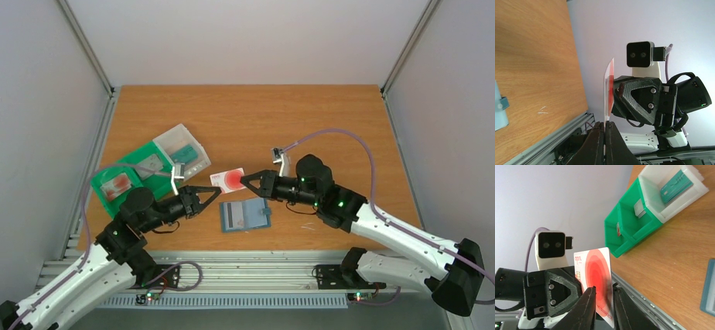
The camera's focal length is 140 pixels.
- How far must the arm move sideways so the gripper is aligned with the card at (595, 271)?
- Left by 0.8 cm
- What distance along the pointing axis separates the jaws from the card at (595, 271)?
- Approximately 2.5 cm
